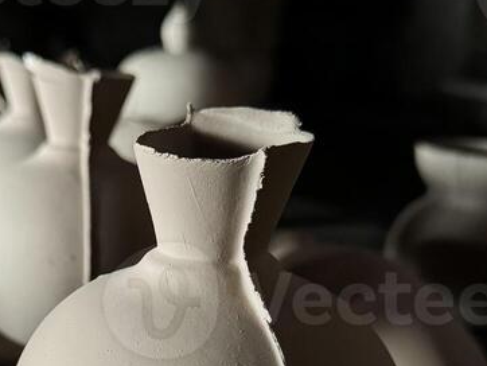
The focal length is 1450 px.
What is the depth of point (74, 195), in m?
0.574
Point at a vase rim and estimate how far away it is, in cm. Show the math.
Location: (226, 135)
Endpoints: (136, 141), (312, 133)
Size in pixels = √((312 − 136)² + (141 − 133)²) = 176 px
Actual size ≈ 4.7 cm
Distance = focal length × actual size / size in pixels = 1450 × 4.7 / 176 = 38.7 cm
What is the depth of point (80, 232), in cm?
57.0
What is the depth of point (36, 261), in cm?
57.3
